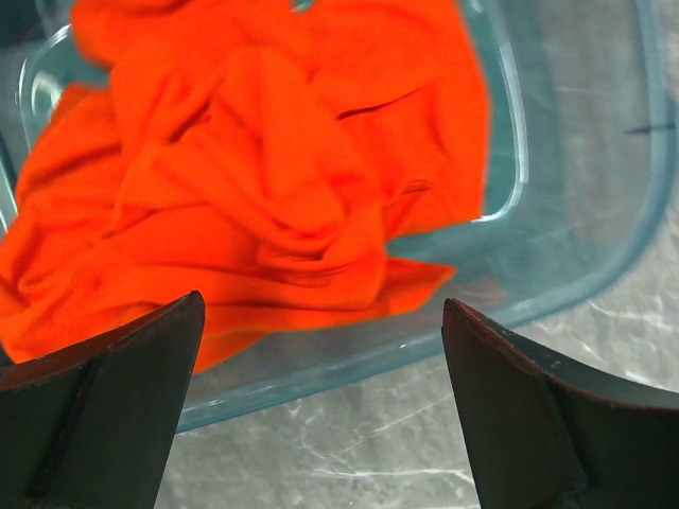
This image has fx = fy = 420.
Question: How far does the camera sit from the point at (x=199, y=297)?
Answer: That's 0.147 m.

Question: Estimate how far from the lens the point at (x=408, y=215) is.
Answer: Somewhere near 0.262 m.

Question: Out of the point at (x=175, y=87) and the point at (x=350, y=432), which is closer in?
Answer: Should be the point at (x=175, y=87).

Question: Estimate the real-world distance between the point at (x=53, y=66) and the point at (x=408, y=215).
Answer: ~0.227 m

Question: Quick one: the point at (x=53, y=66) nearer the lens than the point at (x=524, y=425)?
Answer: no

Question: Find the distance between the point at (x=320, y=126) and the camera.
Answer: Estimated at 0.210 m.

